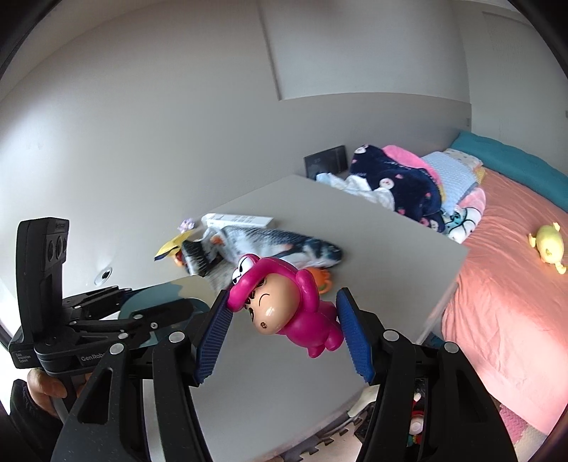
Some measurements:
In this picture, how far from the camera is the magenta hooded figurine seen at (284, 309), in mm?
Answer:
Approximately 100 millimeters
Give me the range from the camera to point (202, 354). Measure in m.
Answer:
Approximately 0.071 meters
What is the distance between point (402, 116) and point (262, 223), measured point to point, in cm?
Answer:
Approximately 86.4 centimeters
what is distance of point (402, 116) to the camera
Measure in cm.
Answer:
Approximately 76.2 centimeters
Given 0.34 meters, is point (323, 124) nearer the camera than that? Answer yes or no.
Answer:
No
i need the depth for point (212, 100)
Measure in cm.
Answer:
Approximately 39.4 centimeters
